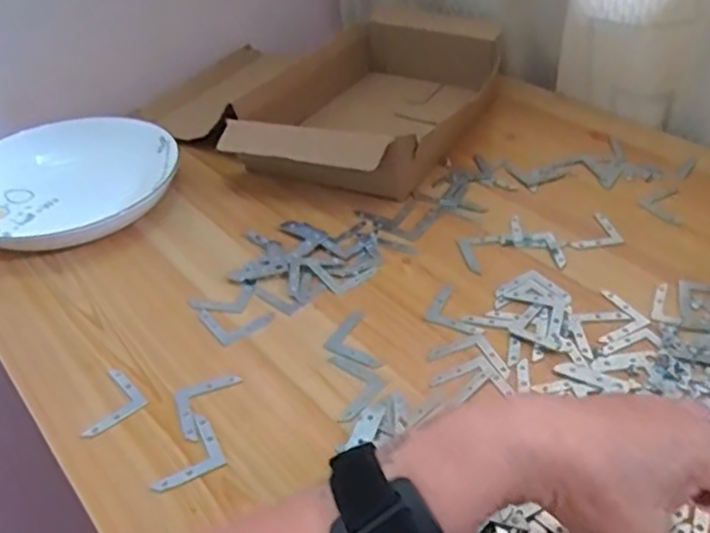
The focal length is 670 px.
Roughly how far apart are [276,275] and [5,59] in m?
0.327

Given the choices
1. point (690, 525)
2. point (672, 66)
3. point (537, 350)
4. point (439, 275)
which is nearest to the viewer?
point (690, 525)

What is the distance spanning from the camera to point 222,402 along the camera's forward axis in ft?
1.397

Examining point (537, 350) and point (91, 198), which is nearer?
point (537, 350)

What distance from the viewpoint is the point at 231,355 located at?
458 millimetres

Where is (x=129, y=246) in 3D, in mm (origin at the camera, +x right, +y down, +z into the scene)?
(-192, -17, 569)

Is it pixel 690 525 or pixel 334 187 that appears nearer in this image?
pixel 690 525

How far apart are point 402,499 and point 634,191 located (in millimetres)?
448

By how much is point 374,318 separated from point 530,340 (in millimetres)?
110

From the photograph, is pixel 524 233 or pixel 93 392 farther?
pixel 524 233

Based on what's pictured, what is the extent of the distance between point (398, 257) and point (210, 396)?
191mm

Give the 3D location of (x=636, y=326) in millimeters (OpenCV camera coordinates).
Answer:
(194, 41, 456)

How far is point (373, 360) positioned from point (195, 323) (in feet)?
0.443

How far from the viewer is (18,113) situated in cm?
71.3

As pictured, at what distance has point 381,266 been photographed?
0.529 metres

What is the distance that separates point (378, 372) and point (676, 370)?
0.625ft

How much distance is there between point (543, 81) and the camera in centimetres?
85.2

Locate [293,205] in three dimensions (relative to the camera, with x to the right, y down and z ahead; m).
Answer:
(-0.058, -0.057, 0.623)

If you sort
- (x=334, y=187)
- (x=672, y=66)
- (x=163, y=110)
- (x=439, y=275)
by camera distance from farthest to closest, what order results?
(x=163, y=110) > (x=672, y=66) > (x=334, y=187) > (x=439, y=275)

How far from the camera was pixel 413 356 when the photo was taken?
0.447 metres

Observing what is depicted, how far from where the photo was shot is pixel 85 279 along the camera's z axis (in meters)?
0.538

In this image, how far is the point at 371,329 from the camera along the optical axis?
0.470 m

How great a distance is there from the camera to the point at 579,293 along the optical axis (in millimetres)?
489
